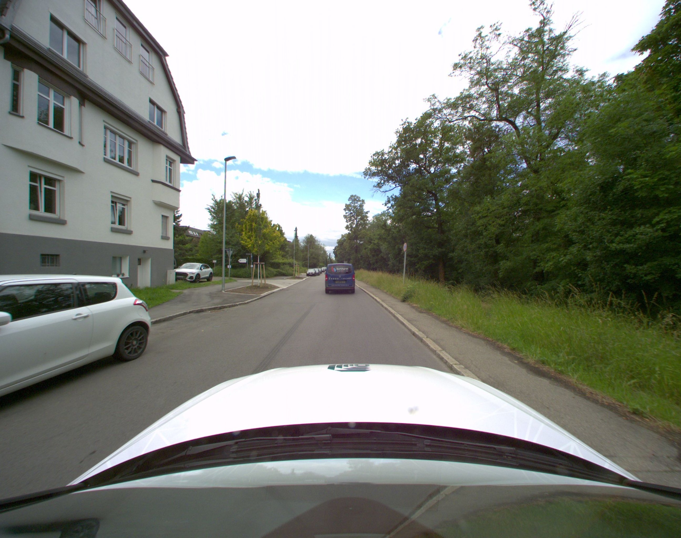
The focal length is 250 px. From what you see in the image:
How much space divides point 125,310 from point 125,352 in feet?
2.27

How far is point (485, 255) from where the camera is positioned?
57.1ft

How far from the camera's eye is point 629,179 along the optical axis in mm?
7293

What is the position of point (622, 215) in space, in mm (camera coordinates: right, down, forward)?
(8653, -1614, 7950)

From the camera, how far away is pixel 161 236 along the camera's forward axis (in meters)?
16.4

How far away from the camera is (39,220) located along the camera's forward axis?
1002 centimetres

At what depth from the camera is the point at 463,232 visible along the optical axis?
18377 mm

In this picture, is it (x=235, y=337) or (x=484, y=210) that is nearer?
(x=235, y=337)

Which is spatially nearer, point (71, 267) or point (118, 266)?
point (71, 267)

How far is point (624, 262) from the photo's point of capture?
8.44m

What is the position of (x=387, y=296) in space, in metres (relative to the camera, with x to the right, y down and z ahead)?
(2.35, 1.61, 14.08)

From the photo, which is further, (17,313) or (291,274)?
(291,274)

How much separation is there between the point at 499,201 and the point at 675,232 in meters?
7.92

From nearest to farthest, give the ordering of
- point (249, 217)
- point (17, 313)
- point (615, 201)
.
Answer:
point (17, 313), point (615, 201), point (249, 217)

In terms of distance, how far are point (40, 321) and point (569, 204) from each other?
14.4 meters

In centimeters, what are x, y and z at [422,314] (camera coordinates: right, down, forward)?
(270, 159, 885)

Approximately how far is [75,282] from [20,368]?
1157 centimetres

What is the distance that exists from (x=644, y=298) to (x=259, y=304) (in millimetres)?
15085

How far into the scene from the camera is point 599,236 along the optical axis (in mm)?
8200

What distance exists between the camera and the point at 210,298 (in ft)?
45.9

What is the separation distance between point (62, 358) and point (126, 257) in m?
13.2

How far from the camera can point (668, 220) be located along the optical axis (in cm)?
701

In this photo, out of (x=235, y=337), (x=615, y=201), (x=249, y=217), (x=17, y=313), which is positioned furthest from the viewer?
(x=249, y=217)
